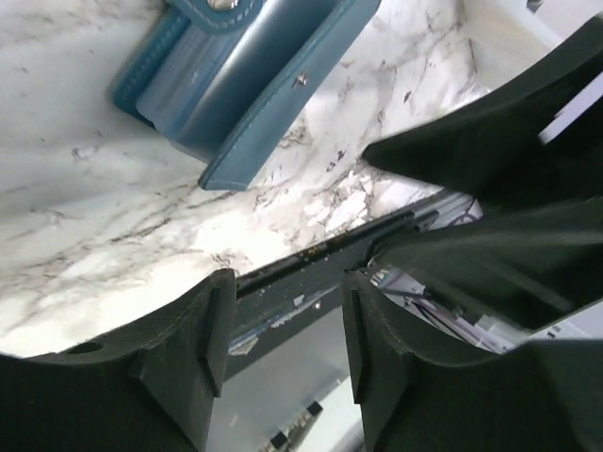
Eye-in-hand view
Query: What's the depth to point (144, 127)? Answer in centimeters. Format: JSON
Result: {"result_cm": 14.9}
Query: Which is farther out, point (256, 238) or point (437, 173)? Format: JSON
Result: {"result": "point (256, 238)"}
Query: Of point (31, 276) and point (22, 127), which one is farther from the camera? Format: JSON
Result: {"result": "point (31, 276)"}
